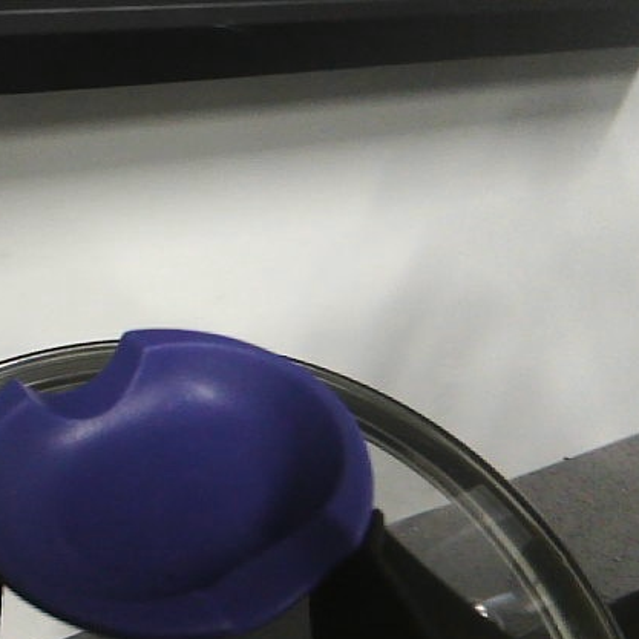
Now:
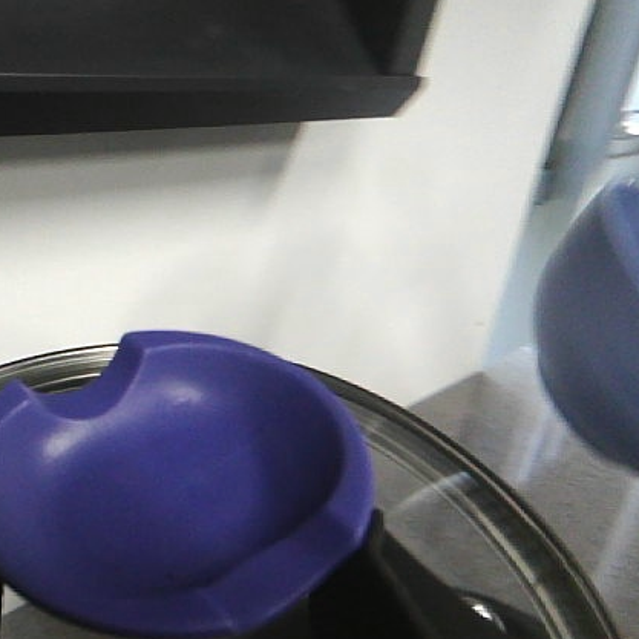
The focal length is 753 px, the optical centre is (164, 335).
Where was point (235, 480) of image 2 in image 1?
moved
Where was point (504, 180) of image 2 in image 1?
out of view
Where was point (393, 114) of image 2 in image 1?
out of view
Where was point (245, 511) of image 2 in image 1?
moved
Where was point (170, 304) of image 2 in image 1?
[476, 259]
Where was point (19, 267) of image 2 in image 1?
[323, 214]
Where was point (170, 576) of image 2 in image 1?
on the gripper
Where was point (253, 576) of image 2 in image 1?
on the gripper
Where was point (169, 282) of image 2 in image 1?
[477, 235]
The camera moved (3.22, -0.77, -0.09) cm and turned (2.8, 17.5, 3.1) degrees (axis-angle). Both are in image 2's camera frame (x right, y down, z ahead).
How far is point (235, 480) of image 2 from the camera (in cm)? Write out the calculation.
In image 1: it moved, so can't triangulate
Estimated depth ≈ 11.3 cm
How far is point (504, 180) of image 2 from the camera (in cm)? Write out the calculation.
In image 1: out of view, so can't triangulate
Estimated depth ≈ 70.1 cm
